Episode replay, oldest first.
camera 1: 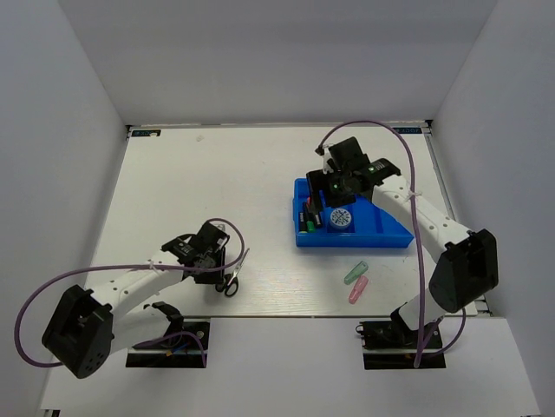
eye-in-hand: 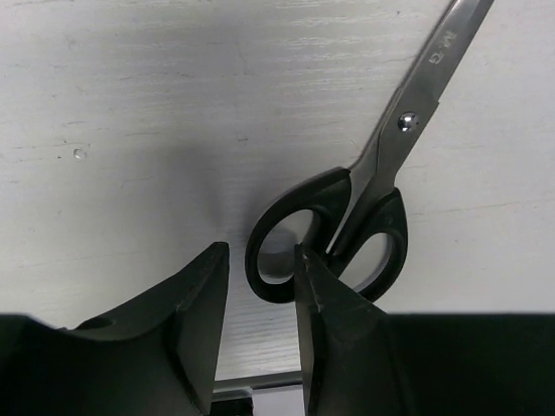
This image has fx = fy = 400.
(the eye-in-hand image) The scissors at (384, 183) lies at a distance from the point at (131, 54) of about 95 millimetres.
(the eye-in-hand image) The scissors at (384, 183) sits 146 millimetres from the camera.
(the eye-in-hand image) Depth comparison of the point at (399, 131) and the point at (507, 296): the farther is the point at (507, 296).
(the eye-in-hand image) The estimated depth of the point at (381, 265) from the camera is 171 millimetres.
